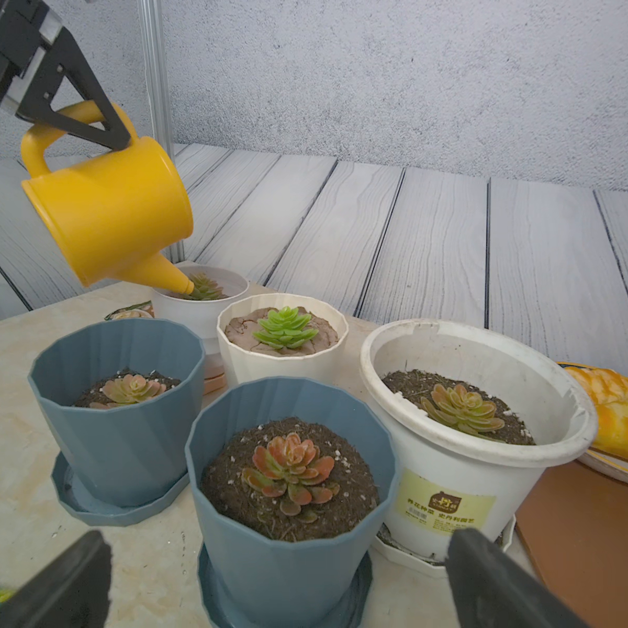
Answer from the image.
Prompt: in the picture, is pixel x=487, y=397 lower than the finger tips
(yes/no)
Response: No

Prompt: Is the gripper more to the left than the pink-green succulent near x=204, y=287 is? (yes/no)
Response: No

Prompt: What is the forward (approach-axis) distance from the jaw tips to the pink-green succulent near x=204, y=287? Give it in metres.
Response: 0.370 metres

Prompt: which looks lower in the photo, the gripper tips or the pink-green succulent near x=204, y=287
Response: The gripper tips

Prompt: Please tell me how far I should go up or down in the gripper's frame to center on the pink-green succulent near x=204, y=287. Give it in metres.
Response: Down 0.065 metres

